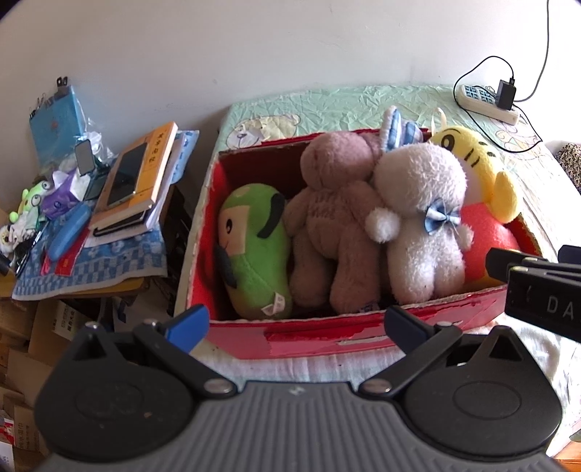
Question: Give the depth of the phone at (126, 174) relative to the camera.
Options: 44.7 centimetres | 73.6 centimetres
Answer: 44.7 centimetres

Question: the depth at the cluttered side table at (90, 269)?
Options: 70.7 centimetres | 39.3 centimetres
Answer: 39.3 centimetres

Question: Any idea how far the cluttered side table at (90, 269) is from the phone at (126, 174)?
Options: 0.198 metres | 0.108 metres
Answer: 0.198 metres

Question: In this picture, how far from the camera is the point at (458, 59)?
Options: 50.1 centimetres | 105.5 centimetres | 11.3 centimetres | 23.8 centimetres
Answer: 50.1 centimetres

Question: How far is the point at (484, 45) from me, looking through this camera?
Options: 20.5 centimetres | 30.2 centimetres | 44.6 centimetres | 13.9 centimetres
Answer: 44.6 centimetres

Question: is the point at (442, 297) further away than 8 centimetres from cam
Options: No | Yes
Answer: Yes

